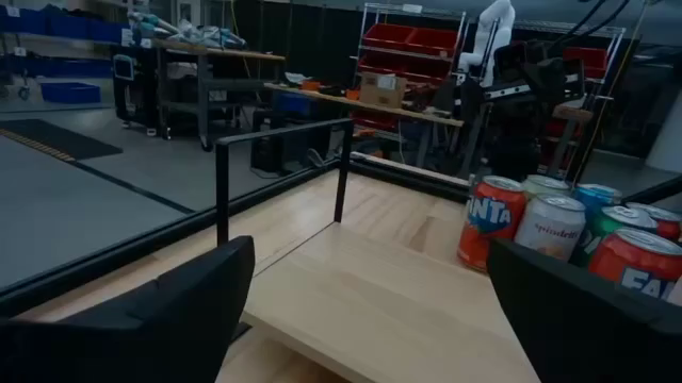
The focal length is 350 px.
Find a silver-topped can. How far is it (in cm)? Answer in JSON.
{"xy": [538, 184], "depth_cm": 47.9}
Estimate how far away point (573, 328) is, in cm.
7.4
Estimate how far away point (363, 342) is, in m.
0.260
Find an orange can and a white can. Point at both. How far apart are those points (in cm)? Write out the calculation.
Orange can: at (496, 205), depth ≈ 43.3 cm
White can: at (552, 222), depth ≈ 39.6 cm
Offset across the image ≈ 5.3 cm
Depth offset = 43.3 − 39.6 = 3.7 cm
Straight-line distance = √(offset across the image² + depth offset²) = √(5.3² + 3.7²) = 6.5 cm
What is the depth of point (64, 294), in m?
0.317
